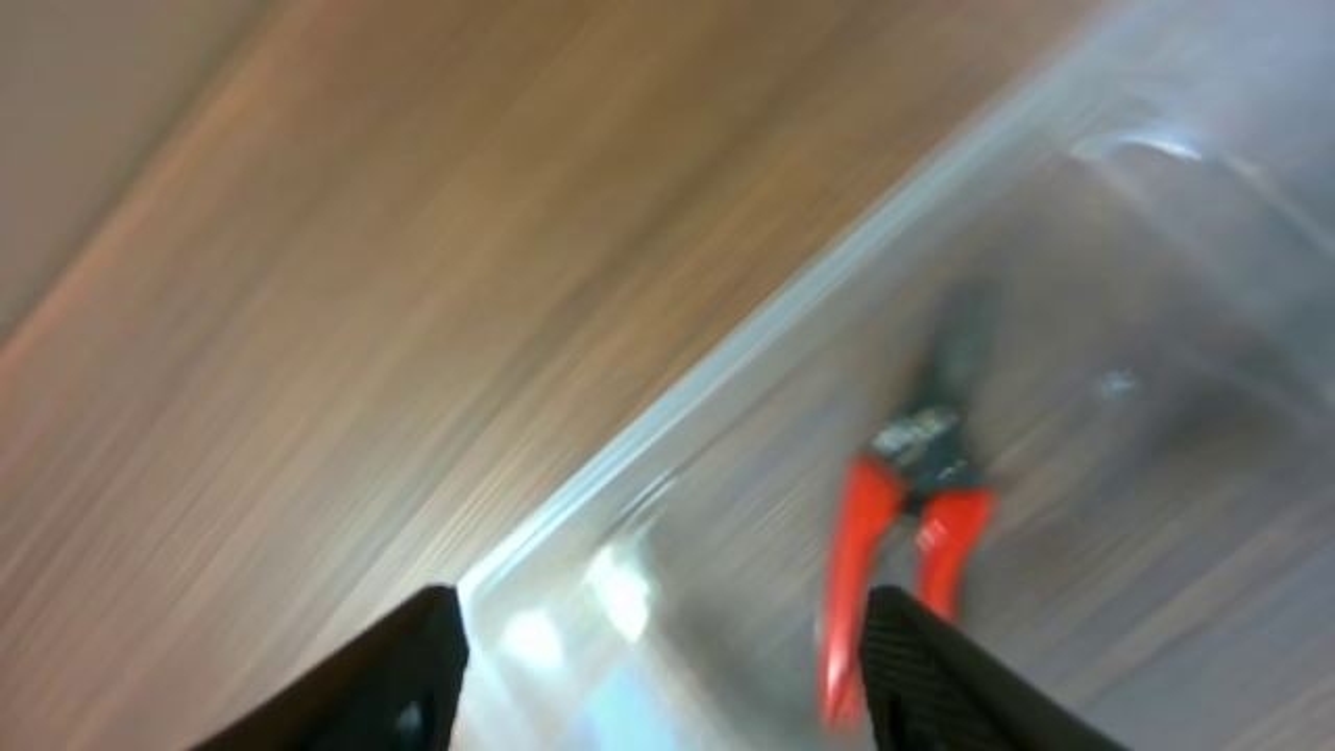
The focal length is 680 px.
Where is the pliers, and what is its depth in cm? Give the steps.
Position in the image: (914, 478)
Edges: (845, 489), (982, 524)
Apparent size = √((982 − 845)² + (524 − 489)²) = 141 px
Actual size ≈ 5.0 cm
Depth = focal length × actual size / apparent size = 680 × 5.0 / 141 = 24.1 cm
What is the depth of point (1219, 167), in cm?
23.3
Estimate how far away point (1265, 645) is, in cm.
22.7
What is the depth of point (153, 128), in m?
0.330
